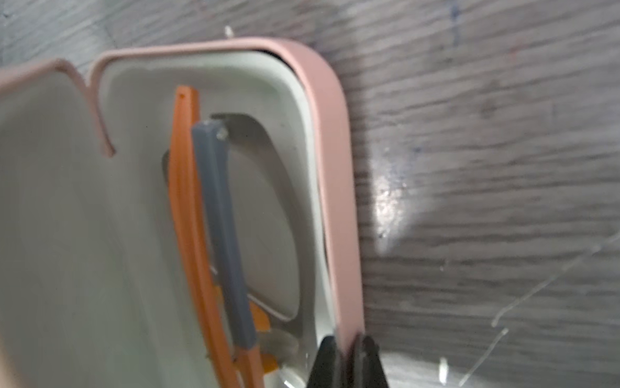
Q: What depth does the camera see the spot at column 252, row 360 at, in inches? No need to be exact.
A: The z-distance from the camera to the spot at column 252, row 360 is 4 inches.
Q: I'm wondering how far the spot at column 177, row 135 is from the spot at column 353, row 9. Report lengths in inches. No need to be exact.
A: The spot at column 177, row 135 lies at a distance from the spot at column 353, row 9 of about 2 inches.
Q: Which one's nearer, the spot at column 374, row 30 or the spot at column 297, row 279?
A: Of the two, the spot at column 374, row 30 and the spot at column 297, row 279, the one nearest the camera is the spot at column 374, row 30.
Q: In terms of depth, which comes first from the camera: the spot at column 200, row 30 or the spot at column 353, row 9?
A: Checking the spot at column 200, row 30 against the spot at column 353, row 9, the one with less depth is the spot at column 353, row 9.
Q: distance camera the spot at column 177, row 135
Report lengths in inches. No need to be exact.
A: The camera depth at the spot at column 177, row 135 is 4 inches.
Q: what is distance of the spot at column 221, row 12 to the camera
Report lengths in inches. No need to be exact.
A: From the lens, the spot at column 221, row 12 is about 3 inches away.
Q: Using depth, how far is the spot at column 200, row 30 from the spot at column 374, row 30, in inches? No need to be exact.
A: The distance separating the spot at column 200, row 30 and the spot at column 374, row 30 is roughly 2 inches.
